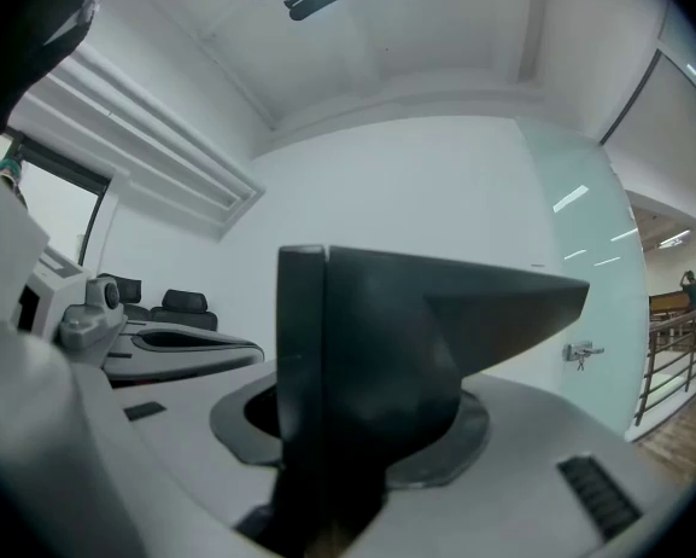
In three-dimensional space, how far apart are point 401,151 and point 395,218? Tell me briefly.
Answer:
About 19 inches.
Estimate how far from the lens point 395,218 is. Tell me briefly.
Answer:
About 37 inches.
am i right that point 223,275 is further from camera than point 203,155
(Y/N)
Answer:
Y.
